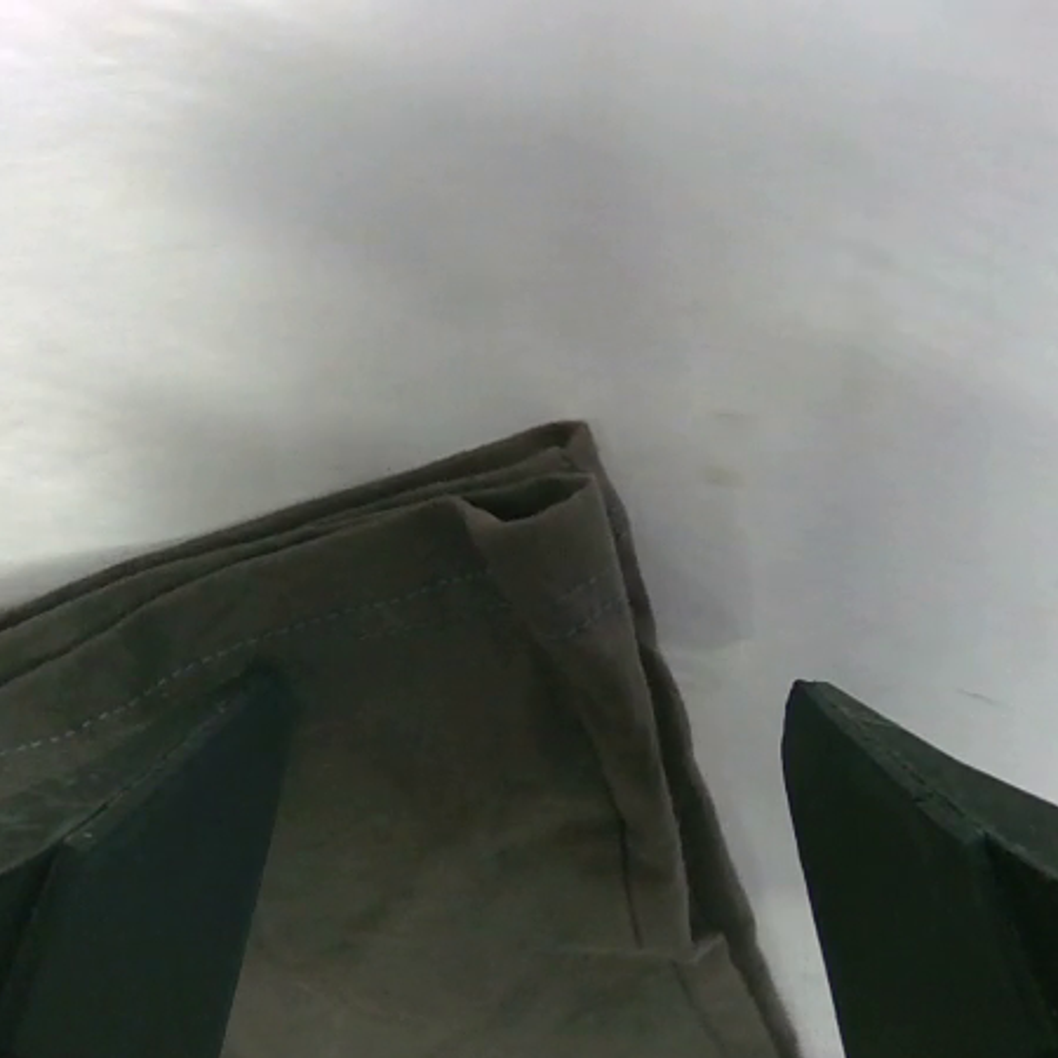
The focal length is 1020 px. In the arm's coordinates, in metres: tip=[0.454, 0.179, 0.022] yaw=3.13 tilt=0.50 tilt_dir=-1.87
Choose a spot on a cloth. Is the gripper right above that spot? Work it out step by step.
Cloth: at (506, 976)
Spot straight below the gripper: (526, 672)
Offset right in the image ≈ -0.004 m
Offset up in the image ≈ -0.060 m
Image right, in the arm's axes = (cos(yaw), sin(yaw)) = (cos(3.13), sin(3.13)) = (-1.000, 0.012)
Image up, in the arm's axes = (-sin(yaw), cos(yaw)) = (-0.012, -1.000)
Move = offset right · image right + offset up · image up = -0.004 · (-1.000, 0.012) + (-0.060) · (-0.012, -1.000) = (0.005, 0.060) m
Target = tip + move = (0.454, 0.179) + (0.005, 0.060) = (0.459, 0.239) m
Distance to move = √(0.005² + 0.060²) = 0.060 m
Lined up (within 0.02 m)? 0.060 ≥ 0.02, so no
